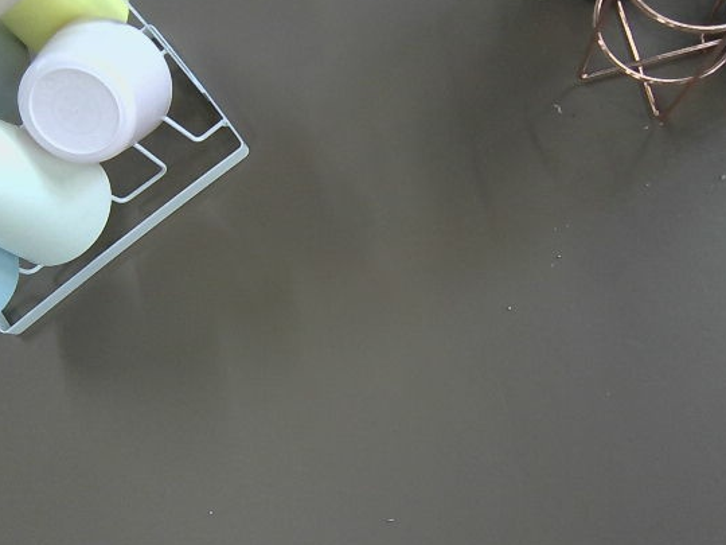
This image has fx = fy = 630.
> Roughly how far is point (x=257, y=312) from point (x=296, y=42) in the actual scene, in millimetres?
209 millimetres
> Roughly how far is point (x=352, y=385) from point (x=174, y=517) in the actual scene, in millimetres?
156 millimetres
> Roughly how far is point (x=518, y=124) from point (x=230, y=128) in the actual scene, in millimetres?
211 millimetres
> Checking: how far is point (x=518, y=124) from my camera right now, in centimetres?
45.0 centimetres
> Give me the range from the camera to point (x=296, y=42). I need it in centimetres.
48.4 centimetres
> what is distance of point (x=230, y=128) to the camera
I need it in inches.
18.6 inches
